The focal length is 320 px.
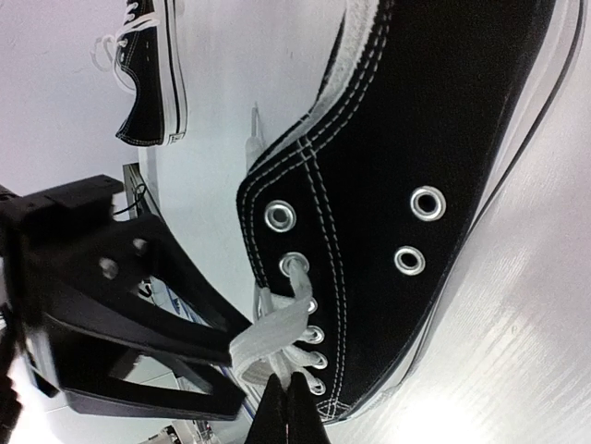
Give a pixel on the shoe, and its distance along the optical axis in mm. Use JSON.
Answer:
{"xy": [416, 140], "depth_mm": 66}

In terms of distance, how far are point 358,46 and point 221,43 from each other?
188 millimetres

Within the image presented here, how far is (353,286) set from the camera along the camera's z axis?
0.317 feet

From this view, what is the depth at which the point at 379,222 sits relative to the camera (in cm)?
8.0

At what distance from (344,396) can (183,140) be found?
298mm

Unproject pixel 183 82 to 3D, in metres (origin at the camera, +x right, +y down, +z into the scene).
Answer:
(-0.109, -0.144, 0.294)

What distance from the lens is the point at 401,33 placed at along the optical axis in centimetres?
5.6

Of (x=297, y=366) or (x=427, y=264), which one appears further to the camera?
(x=297, y=366)

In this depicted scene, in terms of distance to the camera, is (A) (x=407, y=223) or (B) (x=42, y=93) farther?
(B) (x=42, y=93)

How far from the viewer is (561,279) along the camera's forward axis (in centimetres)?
7.0

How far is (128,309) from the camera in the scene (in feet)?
0.30

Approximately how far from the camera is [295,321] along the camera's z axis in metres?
0.09

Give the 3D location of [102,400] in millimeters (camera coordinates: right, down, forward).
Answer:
(-76, 73, 102)

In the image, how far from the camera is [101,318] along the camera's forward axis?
3.49 inches

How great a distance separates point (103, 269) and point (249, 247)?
5.6cm

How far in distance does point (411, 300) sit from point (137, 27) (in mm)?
342

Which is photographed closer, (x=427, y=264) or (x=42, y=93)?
(x=427, y=264)

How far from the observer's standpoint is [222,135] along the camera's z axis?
0.792 ft
